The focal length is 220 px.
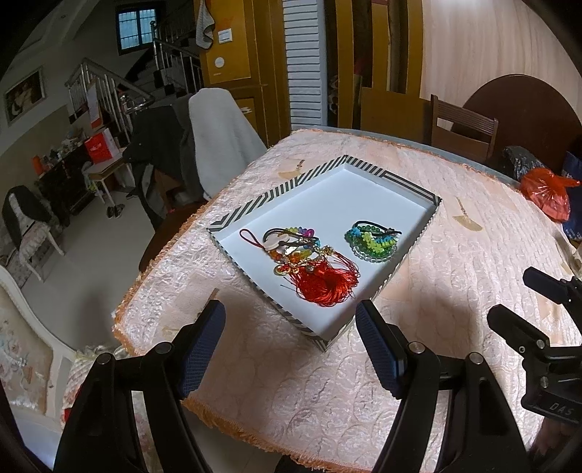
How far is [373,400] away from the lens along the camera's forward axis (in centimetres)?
17.1

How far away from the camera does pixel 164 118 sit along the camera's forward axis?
723 mm

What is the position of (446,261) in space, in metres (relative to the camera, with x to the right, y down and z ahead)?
(0.234, 0.025, 0.280)

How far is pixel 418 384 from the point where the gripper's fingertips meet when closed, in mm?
89

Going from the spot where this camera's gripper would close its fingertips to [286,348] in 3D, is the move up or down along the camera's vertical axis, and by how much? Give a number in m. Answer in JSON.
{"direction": "down", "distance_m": 0.075}

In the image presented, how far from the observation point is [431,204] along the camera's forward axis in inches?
13.71

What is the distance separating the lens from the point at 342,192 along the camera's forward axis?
0.403m

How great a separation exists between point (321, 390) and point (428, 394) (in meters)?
0.169

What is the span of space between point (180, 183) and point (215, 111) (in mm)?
365

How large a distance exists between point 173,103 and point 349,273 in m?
0.968

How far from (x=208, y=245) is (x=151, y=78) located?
391.7 cm

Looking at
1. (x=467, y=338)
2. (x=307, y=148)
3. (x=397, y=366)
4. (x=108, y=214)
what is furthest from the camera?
(x=108, y=214)

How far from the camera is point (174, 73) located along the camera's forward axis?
2.303m

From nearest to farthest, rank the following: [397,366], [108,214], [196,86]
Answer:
[397,366] → [108,214] → [196,86]

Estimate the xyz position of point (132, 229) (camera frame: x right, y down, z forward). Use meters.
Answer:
(-1.411, -0.139, 1.618)

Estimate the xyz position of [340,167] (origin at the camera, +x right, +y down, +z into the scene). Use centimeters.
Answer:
(10.5, -16.6, 45.2)

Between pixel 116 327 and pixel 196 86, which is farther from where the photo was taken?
pixel 196 86

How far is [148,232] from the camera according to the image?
157.0 centimetres

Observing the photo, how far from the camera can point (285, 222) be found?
0.352m

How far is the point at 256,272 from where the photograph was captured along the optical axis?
0.287 m

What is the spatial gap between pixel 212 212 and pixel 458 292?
1.377 feet

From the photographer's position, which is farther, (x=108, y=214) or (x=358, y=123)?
(x=108, y=214)

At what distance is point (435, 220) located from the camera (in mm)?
344

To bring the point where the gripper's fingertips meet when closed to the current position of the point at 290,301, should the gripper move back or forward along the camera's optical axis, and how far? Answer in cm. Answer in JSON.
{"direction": "forward", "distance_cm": 12.4}

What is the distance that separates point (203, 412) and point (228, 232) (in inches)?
9.93

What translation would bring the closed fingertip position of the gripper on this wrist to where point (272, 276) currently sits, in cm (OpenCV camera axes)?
(-2.4, 0.5, 15.1)

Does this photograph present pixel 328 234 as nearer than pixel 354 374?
No
